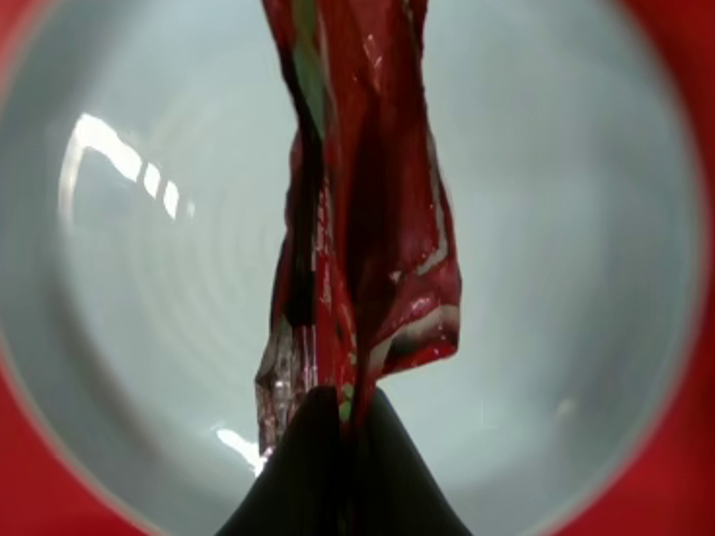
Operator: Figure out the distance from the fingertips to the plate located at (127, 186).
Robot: approx. 9.7 cm
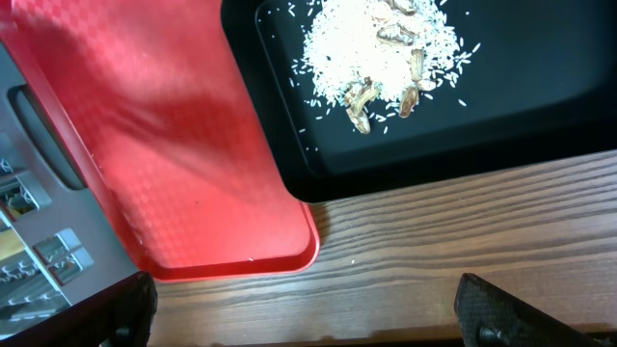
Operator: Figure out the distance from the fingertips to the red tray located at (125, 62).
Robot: approx. 34.5 cm
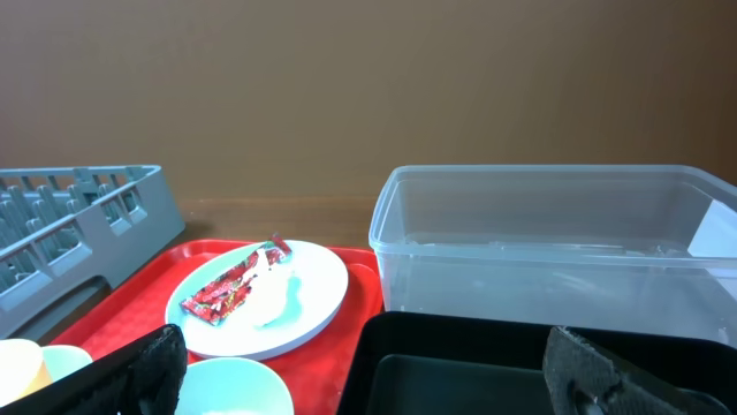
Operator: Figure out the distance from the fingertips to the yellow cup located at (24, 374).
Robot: approx. 25.1 cm
